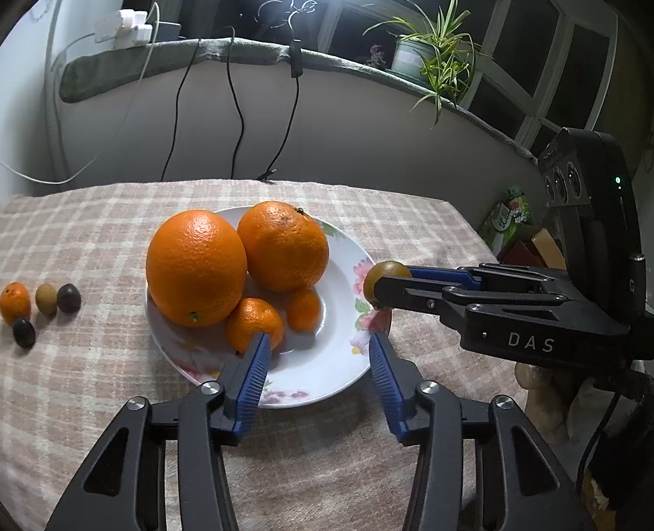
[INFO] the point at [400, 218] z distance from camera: 35.8 cm
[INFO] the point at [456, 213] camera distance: 42.8 cm
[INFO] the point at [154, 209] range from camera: 23.9 cm
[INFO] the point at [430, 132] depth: 48.0 cm
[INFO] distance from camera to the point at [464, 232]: 39.1 cm
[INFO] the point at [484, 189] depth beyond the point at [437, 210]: 22.2 cm
